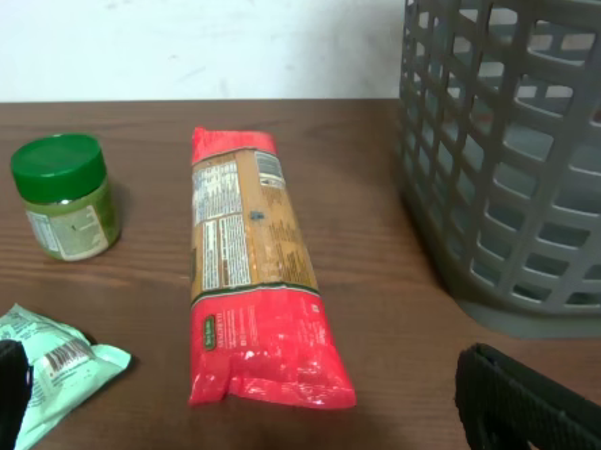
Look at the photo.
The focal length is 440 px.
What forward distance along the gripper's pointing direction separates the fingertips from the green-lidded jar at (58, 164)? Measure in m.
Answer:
0.230
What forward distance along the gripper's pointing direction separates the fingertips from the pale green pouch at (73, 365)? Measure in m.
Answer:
0.107
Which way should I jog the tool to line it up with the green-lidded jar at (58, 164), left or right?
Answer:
left
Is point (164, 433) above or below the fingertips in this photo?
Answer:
below
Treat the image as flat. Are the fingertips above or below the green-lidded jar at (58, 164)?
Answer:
below
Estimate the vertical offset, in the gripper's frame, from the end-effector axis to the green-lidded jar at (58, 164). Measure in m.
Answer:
down 0.037
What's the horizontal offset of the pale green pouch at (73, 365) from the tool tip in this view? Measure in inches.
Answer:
left 3.6
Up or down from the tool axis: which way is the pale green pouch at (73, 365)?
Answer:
down
